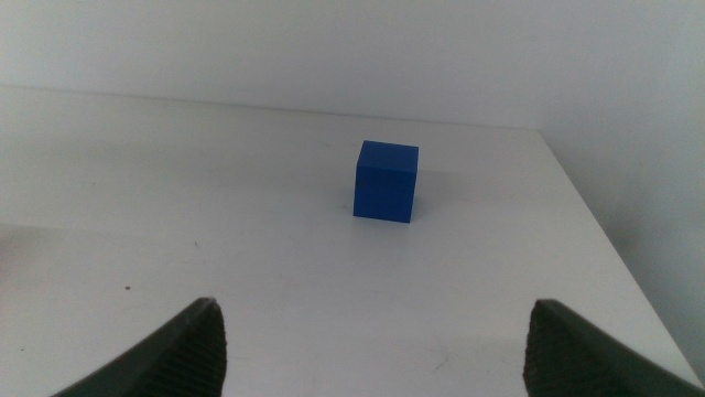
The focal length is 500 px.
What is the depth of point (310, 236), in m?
0.411
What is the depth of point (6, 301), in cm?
32.5
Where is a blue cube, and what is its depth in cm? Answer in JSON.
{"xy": [388, 161], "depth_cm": 42.8}
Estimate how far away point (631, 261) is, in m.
0.636
